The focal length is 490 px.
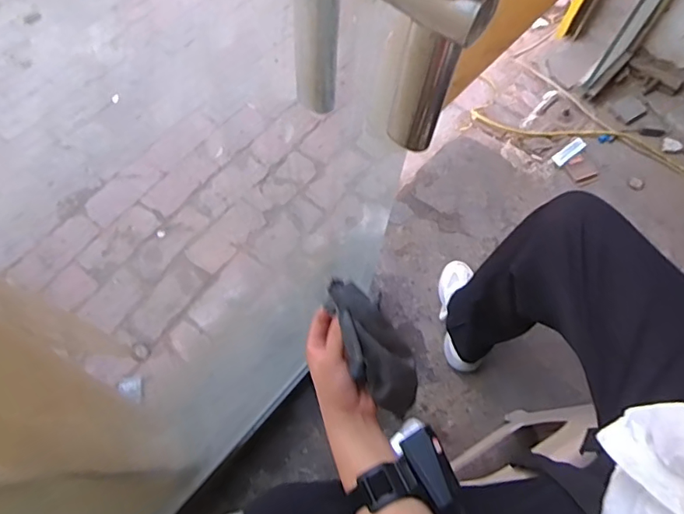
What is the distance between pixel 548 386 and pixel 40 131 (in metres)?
1.64

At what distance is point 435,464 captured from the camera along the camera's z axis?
458mm

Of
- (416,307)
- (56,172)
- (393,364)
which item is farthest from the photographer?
(56,172)

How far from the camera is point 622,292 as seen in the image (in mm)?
612

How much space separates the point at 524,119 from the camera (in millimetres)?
1500

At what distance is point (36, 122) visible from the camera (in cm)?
158.7

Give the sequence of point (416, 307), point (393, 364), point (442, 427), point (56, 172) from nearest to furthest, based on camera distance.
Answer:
point (393, 364), point (442, 427), point (416, 307), point (56, 172)

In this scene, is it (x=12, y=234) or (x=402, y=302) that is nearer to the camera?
(x=402, y=302)

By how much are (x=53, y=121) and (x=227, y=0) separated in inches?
30.20

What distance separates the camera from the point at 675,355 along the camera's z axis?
0.56m

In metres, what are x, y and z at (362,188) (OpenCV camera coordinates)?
(0.064, -0.219, 1.579)

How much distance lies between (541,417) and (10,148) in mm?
1660

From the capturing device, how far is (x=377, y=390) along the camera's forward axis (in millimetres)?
518

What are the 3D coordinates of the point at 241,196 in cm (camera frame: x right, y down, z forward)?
(-30.4, -18.3, 149.5)

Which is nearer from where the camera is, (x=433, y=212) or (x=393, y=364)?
(x=393, y=364)

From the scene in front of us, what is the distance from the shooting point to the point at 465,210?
132.7 cm

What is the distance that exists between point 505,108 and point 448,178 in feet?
1.15

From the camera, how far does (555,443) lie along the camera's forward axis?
0.65 m

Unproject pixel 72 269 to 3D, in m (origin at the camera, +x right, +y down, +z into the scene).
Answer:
(-0.743, 0.036, 1.348)

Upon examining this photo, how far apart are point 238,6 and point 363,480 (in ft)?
5.93

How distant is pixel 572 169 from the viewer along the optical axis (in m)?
1.38

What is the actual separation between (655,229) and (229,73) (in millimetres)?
1389

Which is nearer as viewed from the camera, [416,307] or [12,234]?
[416,307]
